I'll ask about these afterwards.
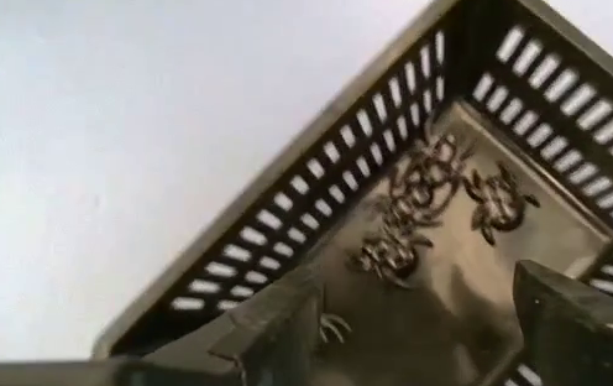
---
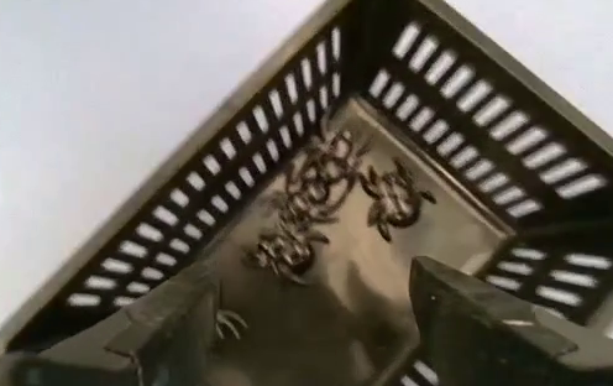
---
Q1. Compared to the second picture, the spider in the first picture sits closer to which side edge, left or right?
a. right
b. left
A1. a.

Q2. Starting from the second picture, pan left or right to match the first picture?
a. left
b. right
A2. a.

